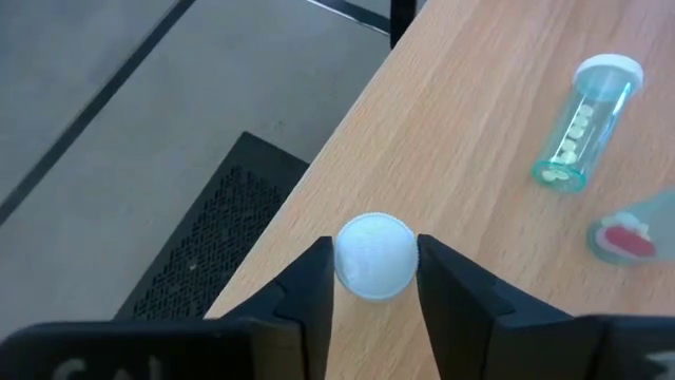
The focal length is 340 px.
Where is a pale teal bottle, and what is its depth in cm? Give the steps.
Location: (610, 74)
Endpoints: (549, 186), (621, 56)
Size in the image = sqrt((621 - 549)^2 + (186 - 56)^2) = 149 px
Real size ≈ 6.6 cm
Depth = focal length * real size / size in the image = 340 * 6.6 / 149 = 15.1 cm
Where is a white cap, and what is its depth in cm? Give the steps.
Location: (375, 243)
Endpoints: (376, 213), (376, 300)
Size in the image = 300 - 213 = 87 px
Real size ≈ 2.5 cm
Depth = focal length * real size / size in the image = 340 * 2.5 / 87 = 9.8 cm
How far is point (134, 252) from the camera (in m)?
1.209
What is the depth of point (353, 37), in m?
1.391
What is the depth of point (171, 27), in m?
1.525
